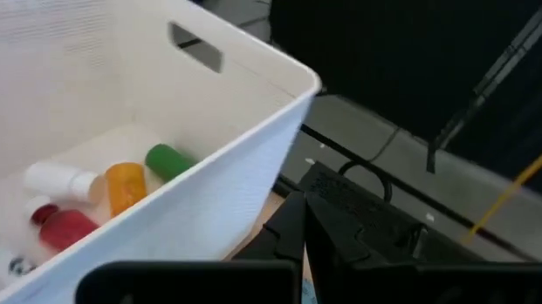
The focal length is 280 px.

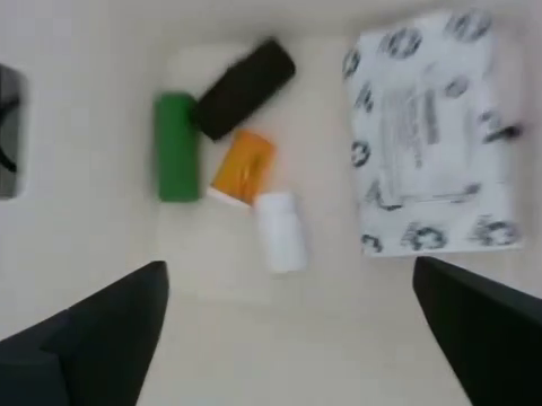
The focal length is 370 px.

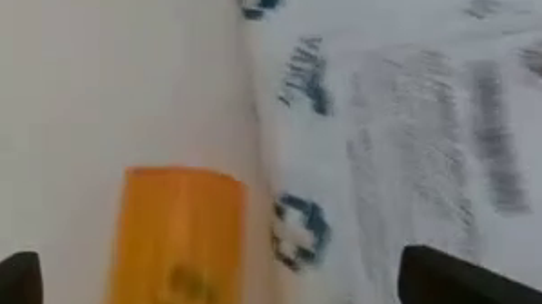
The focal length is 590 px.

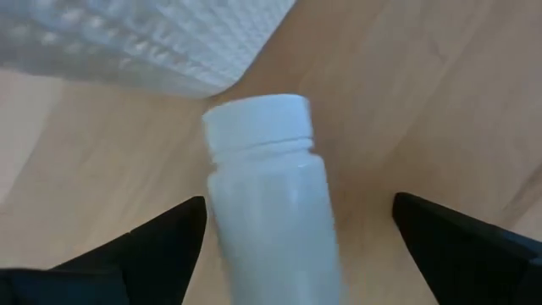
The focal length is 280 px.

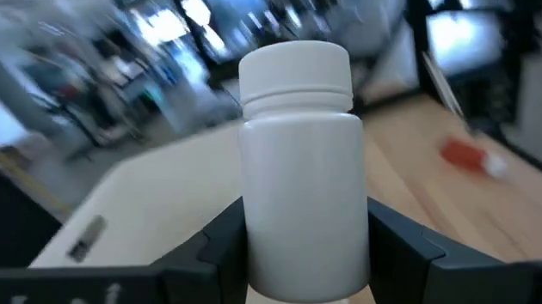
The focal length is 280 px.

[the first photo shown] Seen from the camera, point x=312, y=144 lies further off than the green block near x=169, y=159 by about 146 centimetres.
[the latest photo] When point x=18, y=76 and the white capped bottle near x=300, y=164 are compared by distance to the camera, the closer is the white capped bottle near x=300, y=164.
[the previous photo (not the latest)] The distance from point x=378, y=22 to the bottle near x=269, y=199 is 8 centimetres.
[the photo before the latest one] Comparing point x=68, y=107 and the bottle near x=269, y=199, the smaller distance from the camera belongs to the bottle near x=269, y=199.
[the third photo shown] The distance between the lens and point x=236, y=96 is 22 centimetres.
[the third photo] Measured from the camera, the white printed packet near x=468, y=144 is 17 centimetres away.
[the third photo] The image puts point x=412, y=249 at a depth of 11 centimetres.
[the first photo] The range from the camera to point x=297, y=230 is 7 centimetres.
